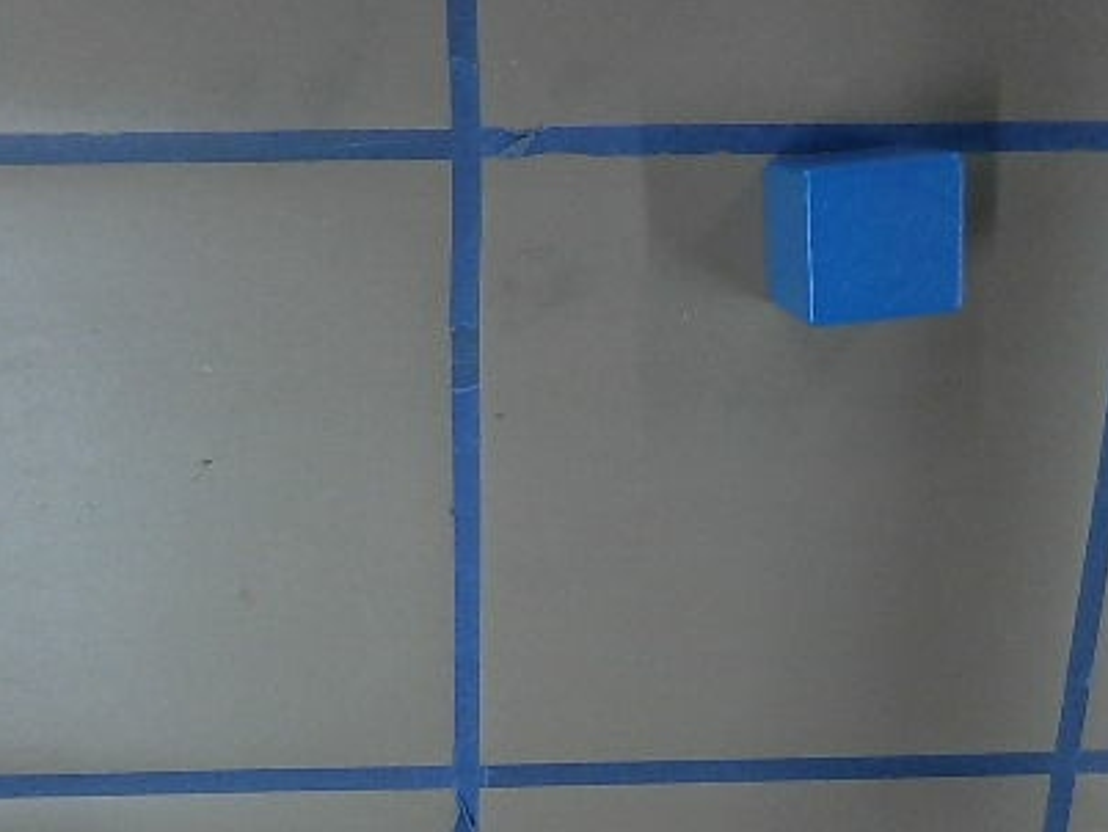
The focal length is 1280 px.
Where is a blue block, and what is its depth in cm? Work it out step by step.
Pixel: (861, 224)
Opposite edges: (767, 238), (963, 238)
Size in pixels = 963 − 767 = 196 px
Actual size ≈ 6.2 cm
Distance from the camera = focal length × actual size / size in pixels = 1280 × 6.2 / 196 = 40.5 cm
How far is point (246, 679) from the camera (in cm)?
48.5
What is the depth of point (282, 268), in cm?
44.0
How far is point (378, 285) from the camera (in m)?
0.442
